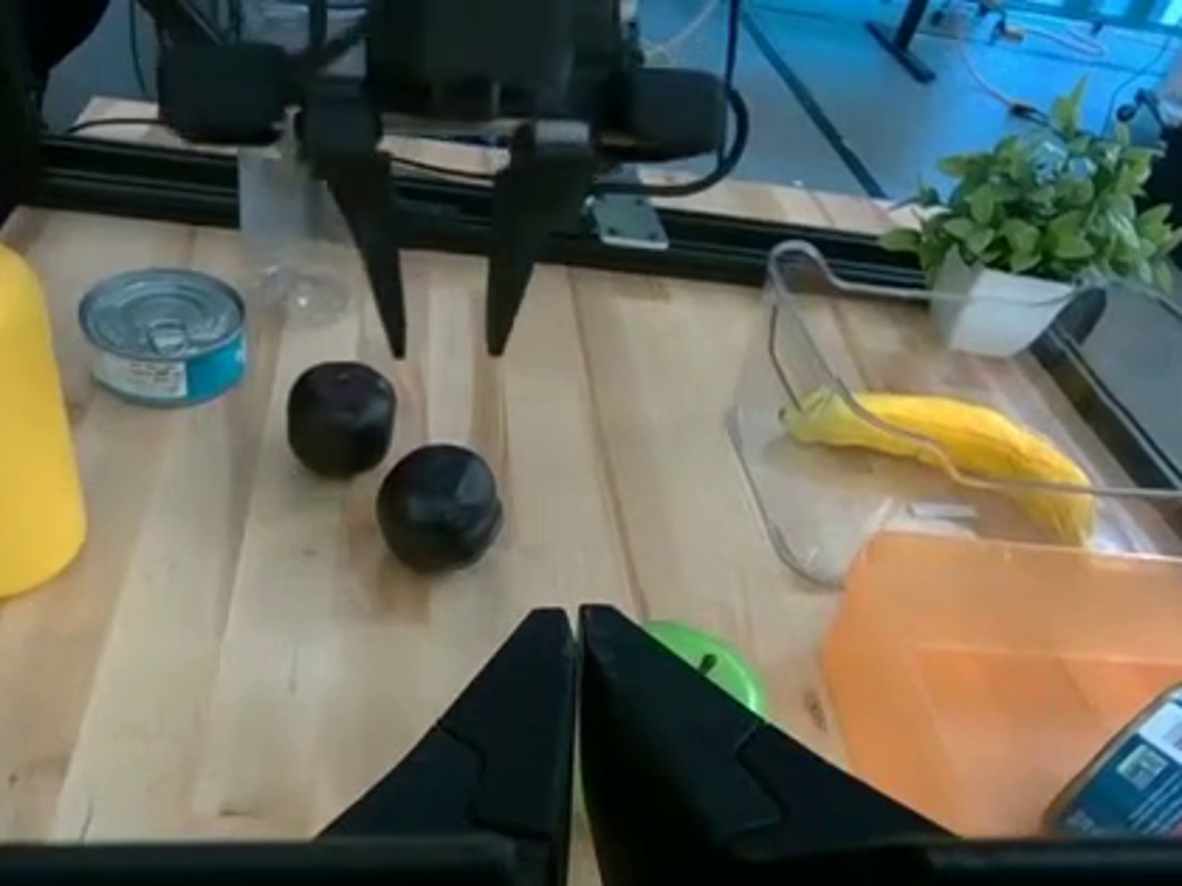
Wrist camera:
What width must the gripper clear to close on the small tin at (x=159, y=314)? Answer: 7.7 centimetres
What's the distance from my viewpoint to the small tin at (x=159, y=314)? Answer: 48.7 centimetres
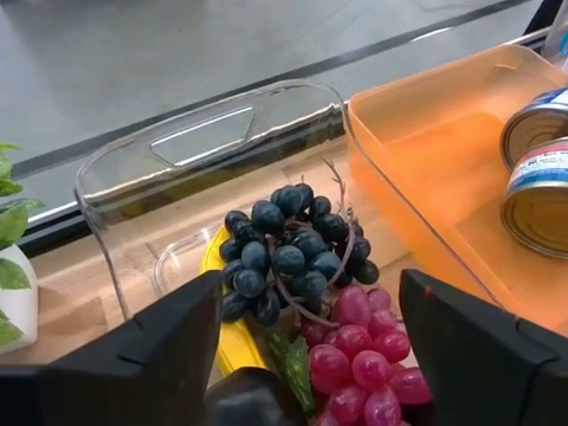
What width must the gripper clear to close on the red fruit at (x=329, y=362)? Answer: 1.9 centimetres
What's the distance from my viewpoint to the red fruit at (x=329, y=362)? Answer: 18.5 centimetres
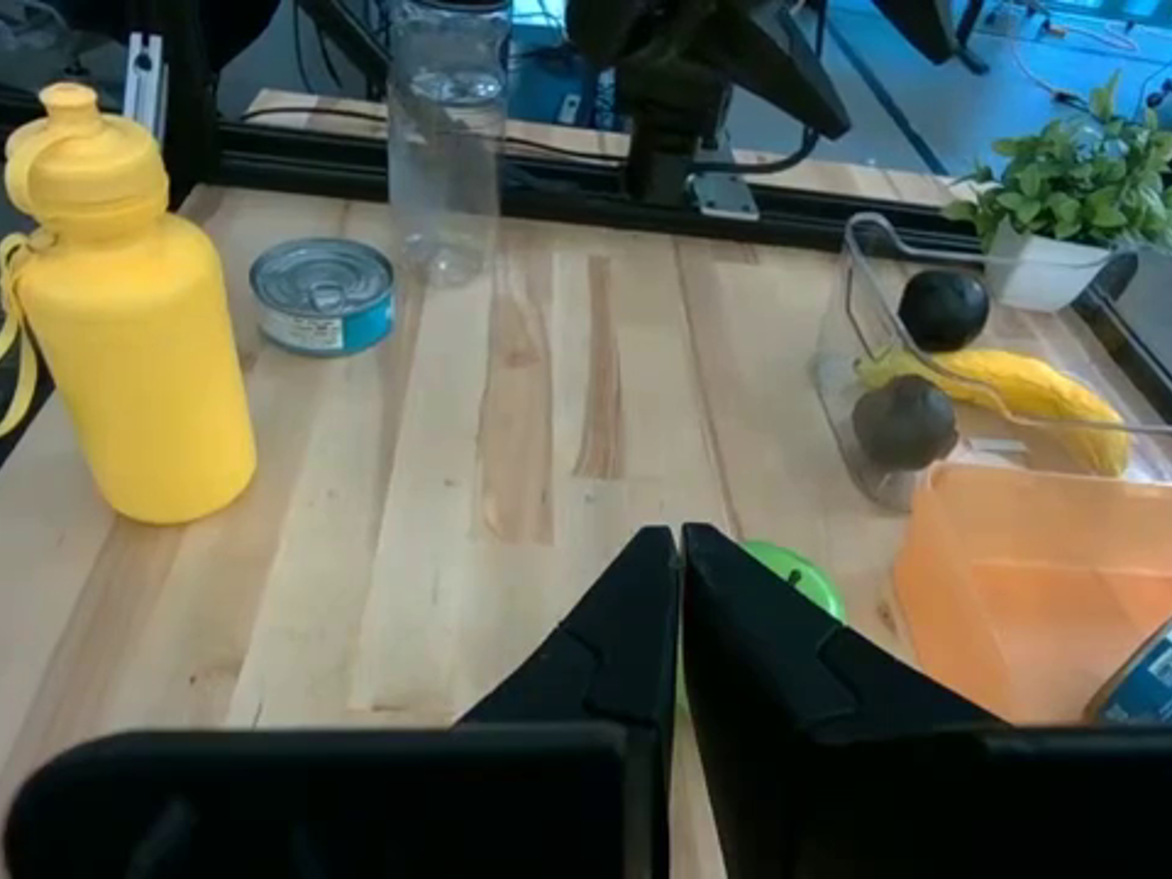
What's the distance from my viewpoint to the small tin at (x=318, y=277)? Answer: 48.9 centimetres
